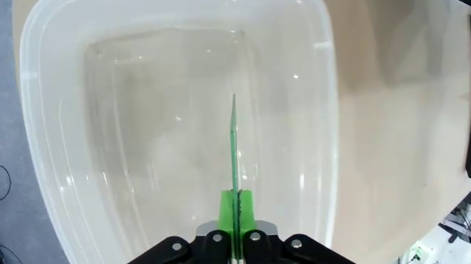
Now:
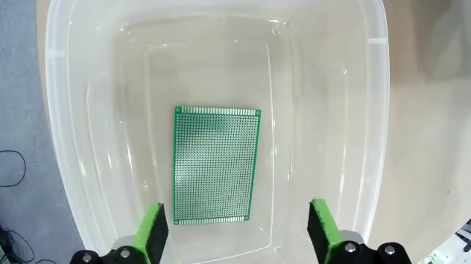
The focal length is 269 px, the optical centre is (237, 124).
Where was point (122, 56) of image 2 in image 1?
[91, 73]
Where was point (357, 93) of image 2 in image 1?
[308, 96]
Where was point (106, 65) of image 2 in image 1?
[77, 82]
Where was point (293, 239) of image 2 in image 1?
hidden
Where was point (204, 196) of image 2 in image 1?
[174, 200]
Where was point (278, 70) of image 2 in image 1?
[237, 78]
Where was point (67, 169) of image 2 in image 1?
[43, 176]
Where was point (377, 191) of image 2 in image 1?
[334, 188]
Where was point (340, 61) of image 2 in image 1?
[292, 67]
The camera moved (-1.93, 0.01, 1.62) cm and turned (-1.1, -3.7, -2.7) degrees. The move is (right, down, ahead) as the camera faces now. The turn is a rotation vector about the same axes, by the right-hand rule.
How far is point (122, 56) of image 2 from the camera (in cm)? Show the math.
Same point in image 1: (91, 73)
Lens distortion: too large to triangulate
Depth by eye ~ 20.5 cm
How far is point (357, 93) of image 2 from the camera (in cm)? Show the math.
Same point in image 1: (308, 96)
Lens distortion: too large to triangulate
Depth by eye ~ 19.2 cm
